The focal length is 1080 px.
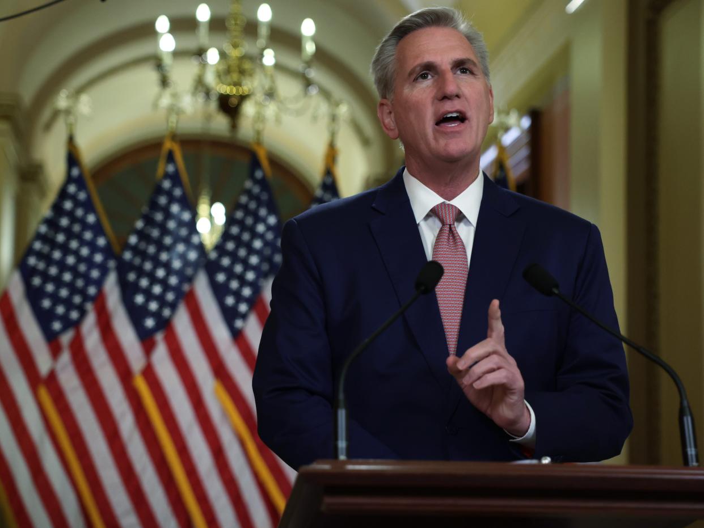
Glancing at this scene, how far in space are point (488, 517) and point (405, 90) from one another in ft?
3.53

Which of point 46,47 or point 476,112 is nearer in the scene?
point 476,112

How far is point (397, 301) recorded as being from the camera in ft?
6.75

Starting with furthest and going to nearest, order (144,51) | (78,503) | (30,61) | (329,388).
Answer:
(144,51), (30,61), (78,503), (329,388)

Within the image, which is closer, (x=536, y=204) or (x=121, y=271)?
(x=536, y=204)

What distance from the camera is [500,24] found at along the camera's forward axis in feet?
23.1

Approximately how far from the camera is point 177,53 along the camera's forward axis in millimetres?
11296

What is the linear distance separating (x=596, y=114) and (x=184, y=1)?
571 centimetres

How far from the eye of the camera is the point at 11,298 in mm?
6640

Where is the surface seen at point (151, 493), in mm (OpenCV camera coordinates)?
(-1102, 1258, 5937)

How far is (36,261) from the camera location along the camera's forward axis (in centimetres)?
690

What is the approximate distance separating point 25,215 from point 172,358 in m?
4.54

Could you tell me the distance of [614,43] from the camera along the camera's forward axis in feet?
16.2

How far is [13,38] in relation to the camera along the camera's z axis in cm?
854

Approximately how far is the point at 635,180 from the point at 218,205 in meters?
7.60

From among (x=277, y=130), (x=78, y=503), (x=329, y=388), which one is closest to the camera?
(x=329, y=388)

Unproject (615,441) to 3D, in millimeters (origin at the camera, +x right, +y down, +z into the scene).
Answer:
(477, 321, 1957)

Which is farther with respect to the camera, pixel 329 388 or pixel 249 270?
pixel 249 270

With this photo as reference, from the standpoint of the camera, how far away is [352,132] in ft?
38.3

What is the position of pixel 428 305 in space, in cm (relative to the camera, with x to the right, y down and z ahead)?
(14, 8, 204)

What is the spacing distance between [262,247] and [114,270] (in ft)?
3.20

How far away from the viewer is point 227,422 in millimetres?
6070

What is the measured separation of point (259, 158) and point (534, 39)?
2.02m
